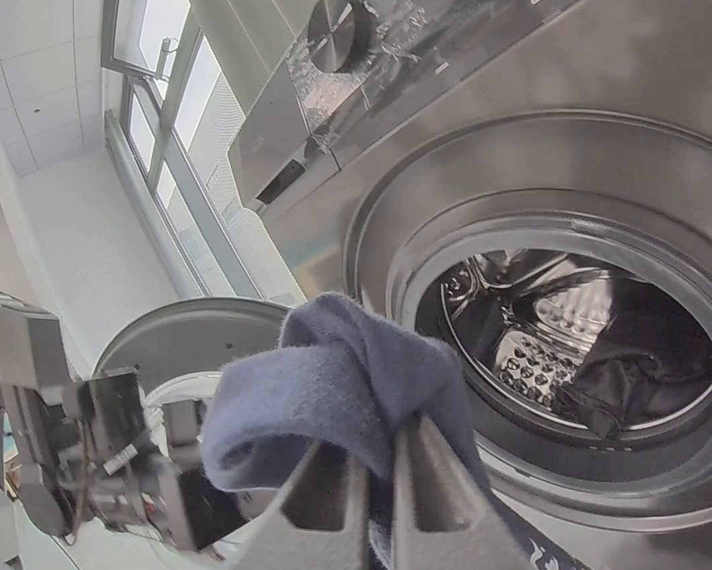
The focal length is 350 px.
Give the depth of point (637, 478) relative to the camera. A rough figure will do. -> 26 cm
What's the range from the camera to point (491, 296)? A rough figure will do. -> 62 cm
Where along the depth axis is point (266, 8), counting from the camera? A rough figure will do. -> 85 cm
